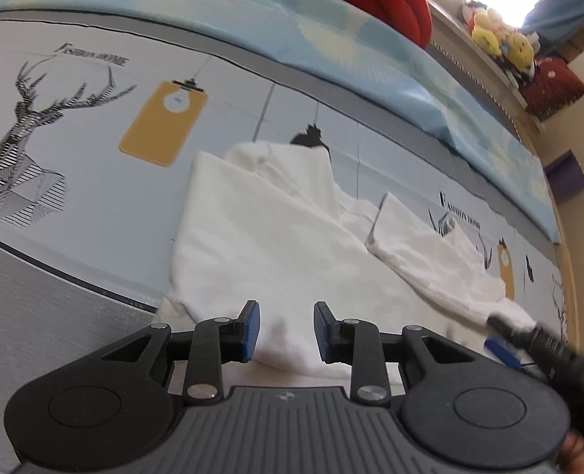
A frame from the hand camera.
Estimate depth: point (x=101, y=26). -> About 27.3 cm.
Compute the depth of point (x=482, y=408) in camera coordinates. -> About 4.7 cm.
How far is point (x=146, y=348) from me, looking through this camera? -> About 7.6 cm.
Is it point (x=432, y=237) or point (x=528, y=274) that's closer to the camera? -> Point (x=432, y=237).
